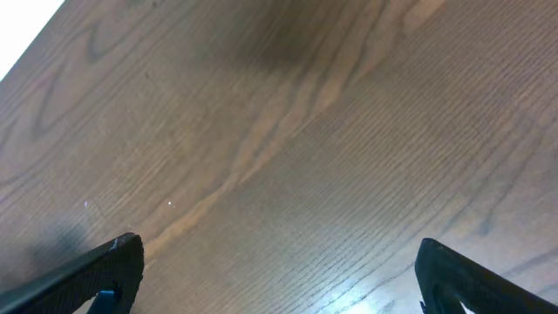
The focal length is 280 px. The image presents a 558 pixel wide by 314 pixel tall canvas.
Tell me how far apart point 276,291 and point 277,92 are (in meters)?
0.21

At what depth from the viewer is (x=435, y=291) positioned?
0.08 metres

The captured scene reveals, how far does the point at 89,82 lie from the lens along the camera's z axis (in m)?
0.36

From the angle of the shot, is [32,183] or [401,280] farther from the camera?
[32,183]

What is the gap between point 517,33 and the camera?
0.24 metres

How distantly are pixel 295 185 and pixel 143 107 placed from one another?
0.679 feet

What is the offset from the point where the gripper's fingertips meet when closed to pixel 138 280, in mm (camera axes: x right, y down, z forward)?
(-47, 8, 2)

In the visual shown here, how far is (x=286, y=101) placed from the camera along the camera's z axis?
0.30 m

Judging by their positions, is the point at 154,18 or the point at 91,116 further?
the point at 91,116

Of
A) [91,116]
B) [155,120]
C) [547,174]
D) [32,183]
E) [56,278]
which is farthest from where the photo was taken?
[32,183]

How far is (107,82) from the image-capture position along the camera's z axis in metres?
0.36

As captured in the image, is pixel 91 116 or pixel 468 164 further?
pixel 91 116

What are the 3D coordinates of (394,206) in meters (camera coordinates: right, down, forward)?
(0.112, 0.048, 0.267)

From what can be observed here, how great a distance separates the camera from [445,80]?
0.26 metres

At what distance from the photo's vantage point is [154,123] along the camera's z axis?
1.106 ft

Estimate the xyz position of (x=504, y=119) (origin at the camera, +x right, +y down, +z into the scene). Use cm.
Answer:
(19.9, -3.1, 24.5)

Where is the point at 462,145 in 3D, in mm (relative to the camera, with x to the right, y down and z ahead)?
(168, -9, 253)

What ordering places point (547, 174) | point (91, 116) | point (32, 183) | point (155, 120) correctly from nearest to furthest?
1. point (547, 174)
2. point (155, 120)
3. point (91, 116)
4. point (32, 183)

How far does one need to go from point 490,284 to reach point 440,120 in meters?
0.23

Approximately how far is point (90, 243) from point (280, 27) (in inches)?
13.88

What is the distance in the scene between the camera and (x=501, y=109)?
0.24 metres

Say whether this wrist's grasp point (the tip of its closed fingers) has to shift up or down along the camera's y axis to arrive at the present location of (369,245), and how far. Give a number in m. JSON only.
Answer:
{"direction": "down", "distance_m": 0.052}

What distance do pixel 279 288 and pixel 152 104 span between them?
25.6cm

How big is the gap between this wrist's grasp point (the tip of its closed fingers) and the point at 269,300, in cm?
23.4

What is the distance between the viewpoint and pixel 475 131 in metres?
0.25

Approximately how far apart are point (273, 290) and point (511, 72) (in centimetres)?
30.3

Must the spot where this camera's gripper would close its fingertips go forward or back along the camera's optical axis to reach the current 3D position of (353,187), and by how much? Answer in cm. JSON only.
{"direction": "forward", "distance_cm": 18.2}
